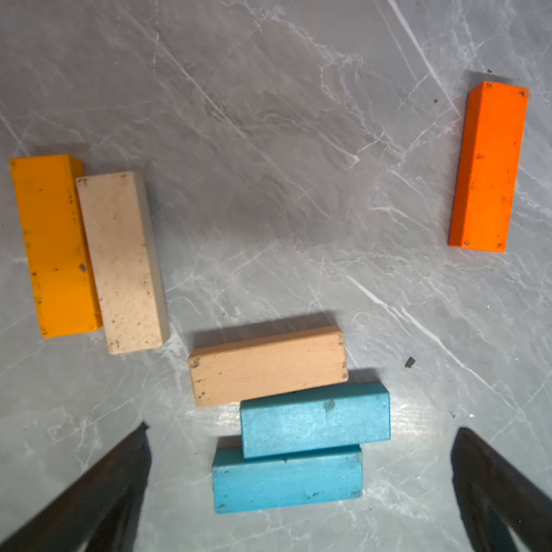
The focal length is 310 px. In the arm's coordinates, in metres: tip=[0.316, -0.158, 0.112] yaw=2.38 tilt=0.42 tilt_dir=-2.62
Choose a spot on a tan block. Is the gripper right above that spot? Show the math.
Tan block: pixel (267, 366)
Where the gripper would land: (285, 354)
Offset right in the image ≈ -0.011 m
Offset up in the image ≈ -0.006 m
Image right, in the arm's axes = (cos(yaw), sin(yaw)) = (cos(2.38), sin(2.38)) = (-0.724, 0.690)
Image up, in the arm's axes = (-sin(yaw), cos(yaw)) = (-0.690, -0.724)
Move = offset right * image right + offset up * image up = -0.011 * (-0.724, 0.690) + (-0.006) * (-0.690, -0.724) = (0.012, -0.003) m
Goal = tip + move = (0.316, -0.158) + (0.012, -0.003) = (0.328, -0.161) m
Distance to move = sqrt(0.012^2 + (-0.003)^2) = 0.012 m
Lined up (within 0.02 m)? 0.012 < 0.02, so yes
